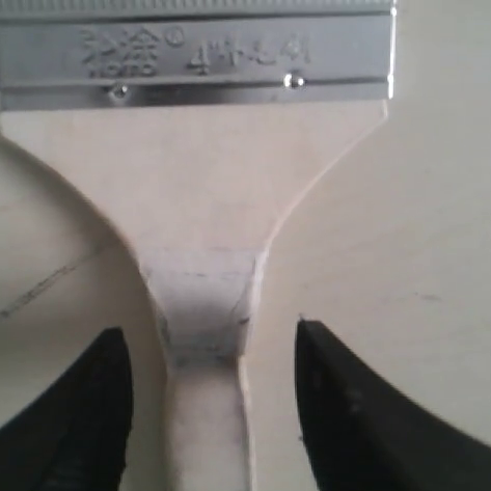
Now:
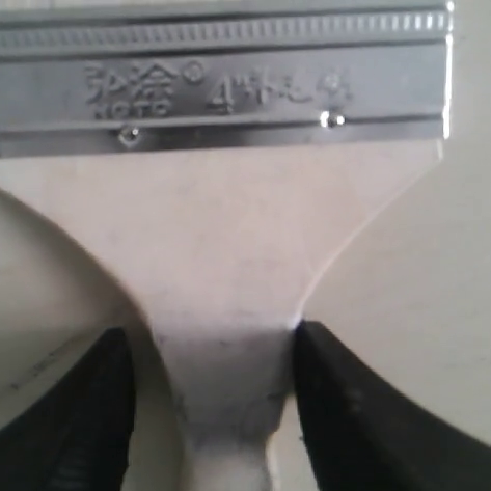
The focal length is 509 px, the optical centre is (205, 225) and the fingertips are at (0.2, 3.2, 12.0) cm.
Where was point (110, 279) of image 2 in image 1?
[101, 219]
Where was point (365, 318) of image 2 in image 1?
[319, 255]
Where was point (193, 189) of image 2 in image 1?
[175, 141]
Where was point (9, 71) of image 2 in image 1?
[15, 32]
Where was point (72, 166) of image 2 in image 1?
[69, 119]
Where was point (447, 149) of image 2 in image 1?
[391, 109]
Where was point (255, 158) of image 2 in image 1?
[229, 114]
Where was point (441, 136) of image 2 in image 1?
[386, 97]
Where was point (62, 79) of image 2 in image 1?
[60, 41]
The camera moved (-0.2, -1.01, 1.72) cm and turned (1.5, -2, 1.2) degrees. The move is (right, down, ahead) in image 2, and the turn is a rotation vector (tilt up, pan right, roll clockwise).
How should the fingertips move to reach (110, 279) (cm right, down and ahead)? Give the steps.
Same point in image 1: (101, 219)
Lens distortion: small
With the camera's turn undone = (101, 219) rotated by (-1.5, 2, -1.2) degrees = (119, 234)
Disparity in y = 234 - 279 = -45 px
Pixels from centre = 234 - 225 = 9 px
Depth = (focal length * move down - pixels from centre * move ahead) / disparity = (509 * (-1.01) - 9 * 1.72) / (-45) = (-514.09 - 15.48) / (-45) = -529.57 / (-45) = 11.8 cm
Right of the camera = (x - centre x) * depth / focal length = (110 - 205) * 11.8 / 509 = -2.2 cm
Down from the camera = (y - centre y) * depth / focal length = (279 - 225) * 11.8 / 509 = 1.3 cm
From the fingertips = (right, down, depth) - fingertips = (-2.2, 1.3, 11.8) - (0.2, 3.2, 12.0) = (-2.4, -1.9, -0.2) cm
Between the fingers? no
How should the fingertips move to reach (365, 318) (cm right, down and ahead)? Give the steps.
Same point in image 1: (319, 255)
Lens distortion: small
With the camera's turn undone = (319, 255) rotated by (-1.5, 2, -1.2) degrees = (339, 266)
Disparity in y = 266 - 318 = -52 px
Pixels from centre = 266 - 225 = 41 px
Depth = (focal length * move down - pixels from centre * move ahead) / disparity = (509 * (-1.01) - 41 * 1.72) / (-52) = (-514.09 - 70.52) / (-52) = -584.61 / (-52) = 11.2 cm
Right of the camera = (x - centre x) * depth / focal length = (365 - 205) * 11.2 / 509 = 3.5 cm
Down from the camera = (y - centre y) * depth / focal length = (318 - 225) * 11.2 / 509 = 2.0 cm
From the fingertips = (right, down, depth) - fingertips = (3.5, 2.0, 11.2) - (0.2, 3.2, 12.0) = (3.3, -1.2, -0.8) cm
Between the fingers? maybe
